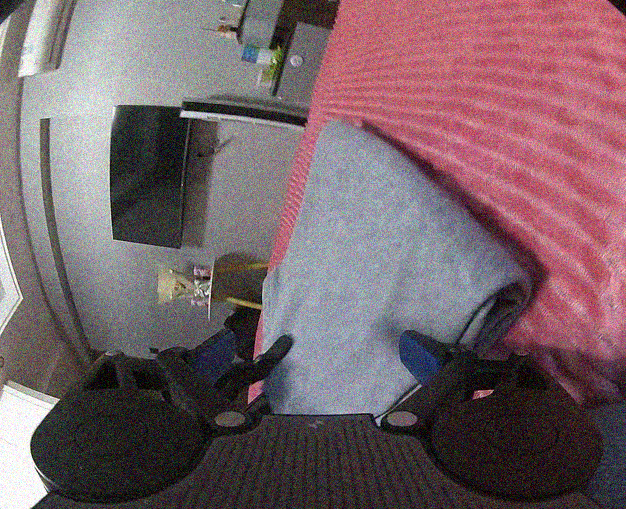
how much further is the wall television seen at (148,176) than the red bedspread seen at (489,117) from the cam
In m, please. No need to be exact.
1.6
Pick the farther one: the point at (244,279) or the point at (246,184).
point at (244,279)
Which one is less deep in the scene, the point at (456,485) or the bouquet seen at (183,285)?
point at (456,485)
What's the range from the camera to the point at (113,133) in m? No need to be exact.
1.5
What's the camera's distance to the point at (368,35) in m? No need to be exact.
0.3
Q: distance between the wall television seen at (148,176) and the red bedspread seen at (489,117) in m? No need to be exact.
2.1
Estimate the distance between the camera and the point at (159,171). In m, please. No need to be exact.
1.7
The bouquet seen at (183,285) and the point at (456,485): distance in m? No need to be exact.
2.1
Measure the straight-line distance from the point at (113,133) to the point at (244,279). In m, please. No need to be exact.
1.5
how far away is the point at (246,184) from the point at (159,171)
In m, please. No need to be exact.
0.6
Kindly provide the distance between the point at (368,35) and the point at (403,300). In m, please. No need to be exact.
0.3
